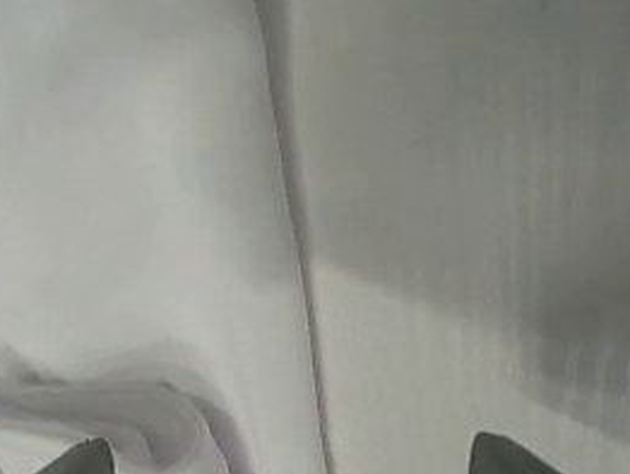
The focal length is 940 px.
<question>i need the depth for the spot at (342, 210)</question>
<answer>19.5 centimeters</answer>
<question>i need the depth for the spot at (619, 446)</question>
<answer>18.2 centimeters</answer>
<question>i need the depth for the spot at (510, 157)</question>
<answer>16.2 centimeters</answer>
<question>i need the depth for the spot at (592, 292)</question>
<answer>16.7 centimeters</answer>
